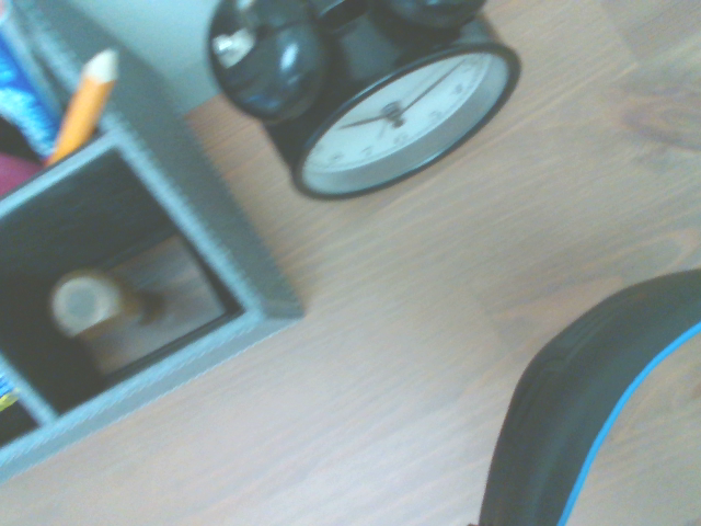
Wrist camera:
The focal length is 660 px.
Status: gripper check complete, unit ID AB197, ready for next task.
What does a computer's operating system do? It manages the computer's hardware and lets other programs run.
Now find how far the small cylinder at pixel [82, 304] is from point [621, 57]. Measure in centimeters. Leave out the unit. 24.4
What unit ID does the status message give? AB197
the small cylinder at pixel [82, 304] further than 10 centimetres from cam yes
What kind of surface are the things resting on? A light wooden surface
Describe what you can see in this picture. A black alarm clock stands next to a dark grey organizer holding a pencil and other small items, with a curved black object with a blue edge at the lower right.
How much distance separates the camera from point [664, 103]? Measure in centimeters. Leave out the unit. 28.5
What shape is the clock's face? The clock's face is round.
